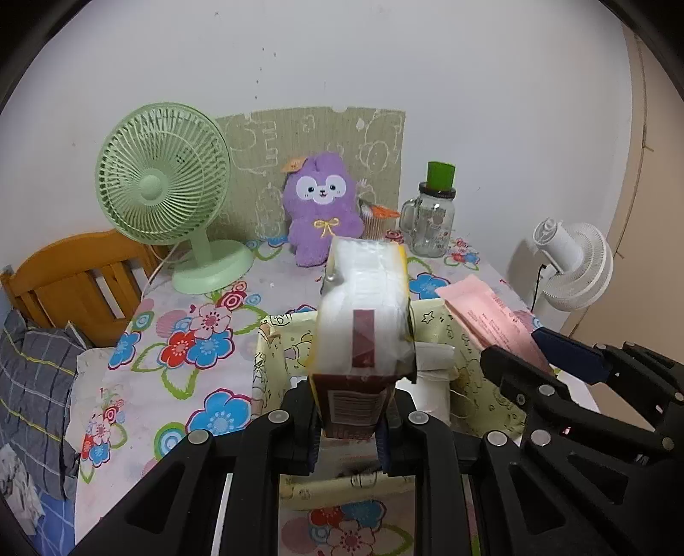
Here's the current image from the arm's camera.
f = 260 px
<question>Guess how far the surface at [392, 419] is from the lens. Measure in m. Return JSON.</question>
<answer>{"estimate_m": 0.079}</answer>
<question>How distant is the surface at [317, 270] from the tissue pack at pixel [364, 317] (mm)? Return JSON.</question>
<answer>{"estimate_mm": 407}</answer>
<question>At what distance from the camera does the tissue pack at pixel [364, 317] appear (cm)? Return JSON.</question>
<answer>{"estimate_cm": 6.3}</answer>
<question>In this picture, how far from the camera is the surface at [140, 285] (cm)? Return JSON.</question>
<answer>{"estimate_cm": 55.2}</answer>
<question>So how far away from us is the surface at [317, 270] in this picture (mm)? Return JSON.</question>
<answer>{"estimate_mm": 462}</answer>
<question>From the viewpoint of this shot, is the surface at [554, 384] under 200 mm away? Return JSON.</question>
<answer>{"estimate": true}</answer>
